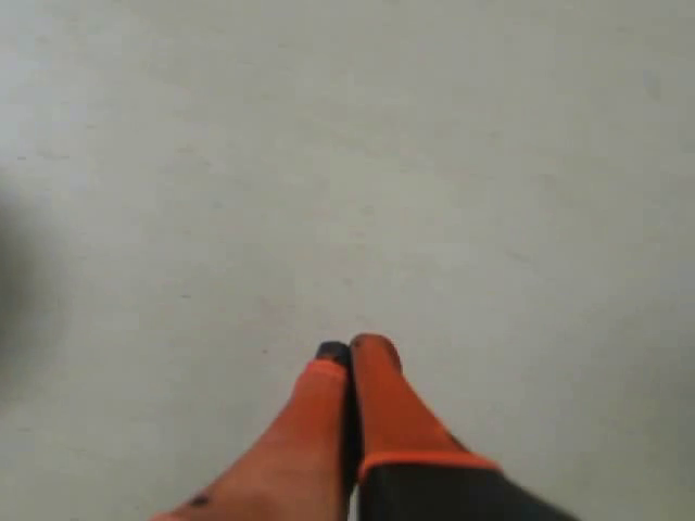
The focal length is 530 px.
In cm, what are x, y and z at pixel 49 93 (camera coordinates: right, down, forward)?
(-14.3, -7.0, 26.0)

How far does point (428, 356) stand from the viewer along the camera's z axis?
0.269 meters

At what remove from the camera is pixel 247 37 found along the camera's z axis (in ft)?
0.855

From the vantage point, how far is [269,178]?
0.264 meters

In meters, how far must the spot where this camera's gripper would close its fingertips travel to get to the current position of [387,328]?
0.149

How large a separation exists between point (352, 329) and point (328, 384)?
0.173m

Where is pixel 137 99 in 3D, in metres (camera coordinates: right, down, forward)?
(-0.101, -0.067, 0.261)

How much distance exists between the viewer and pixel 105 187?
10.34 inches

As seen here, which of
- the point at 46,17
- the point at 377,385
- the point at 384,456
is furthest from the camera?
the point at 46,17

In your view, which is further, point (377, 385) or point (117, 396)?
point (117, 396)

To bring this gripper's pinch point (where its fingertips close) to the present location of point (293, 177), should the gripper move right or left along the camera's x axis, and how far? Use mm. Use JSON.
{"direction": "left", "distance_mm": 27}

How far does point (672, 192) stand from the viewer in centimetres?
26.9

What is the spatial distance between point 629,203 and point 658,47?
3.05 inches

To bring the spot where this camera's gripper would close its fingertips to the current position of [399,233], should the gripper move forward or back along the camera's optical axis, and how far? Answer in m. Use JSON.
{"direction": "forward", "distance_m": 0.146}

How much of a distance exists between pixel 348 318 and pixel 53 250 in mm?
147

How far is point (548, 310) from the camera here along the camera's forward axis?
0.270 meters

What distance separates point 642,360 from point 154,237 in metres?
0.251

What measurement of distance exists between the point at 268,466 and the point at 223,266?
200 mm

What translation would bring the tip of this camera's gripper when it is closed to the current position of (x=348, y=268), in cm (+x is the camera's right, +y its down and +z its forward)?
(-0.1, -1.9, 14.6)

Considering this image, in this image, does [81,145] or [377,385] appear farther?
[81,145]

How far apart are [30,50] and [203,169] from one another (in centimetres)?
9.9

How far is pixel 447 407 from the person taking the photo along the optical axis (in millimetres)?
270

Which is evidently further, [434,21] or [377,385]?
[434,21]

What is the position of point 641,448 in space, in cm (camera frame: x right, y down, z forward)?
(14.9, 10.6, 27.3)

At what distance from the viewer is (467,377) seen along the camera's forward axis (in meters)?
0.269

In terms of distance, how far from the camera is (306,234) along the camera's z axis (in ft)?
0.871

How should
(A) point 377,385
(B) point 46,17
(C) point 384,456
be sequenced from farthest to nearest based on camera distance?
1. (B) point 46,17
2. (A) point 377,385
3. (C) point 384,456
